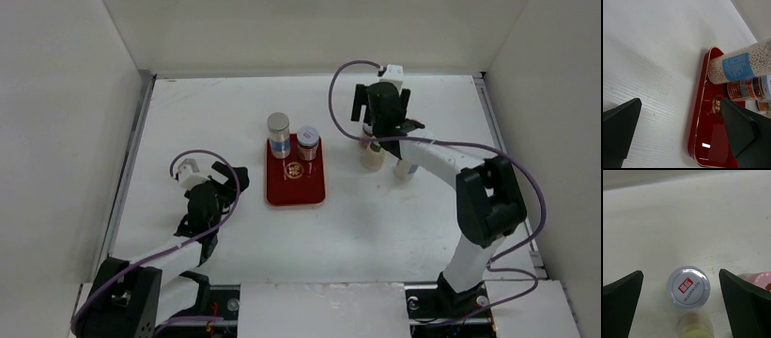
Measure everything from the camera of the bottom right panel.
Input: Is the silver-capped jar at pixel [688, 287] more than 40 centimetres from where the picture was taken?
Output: No
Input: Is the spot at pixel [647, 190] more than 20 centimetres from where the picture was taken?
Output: Yes
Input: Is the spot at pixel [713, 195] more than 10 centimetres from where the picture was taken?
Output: Yes
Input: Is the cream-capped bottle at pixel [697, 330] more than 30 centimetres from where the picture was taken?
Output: No
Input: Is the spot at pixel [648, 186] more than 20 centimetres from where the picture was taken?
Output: Yes
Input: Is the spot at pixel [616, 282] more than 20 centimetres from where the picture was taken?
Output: No
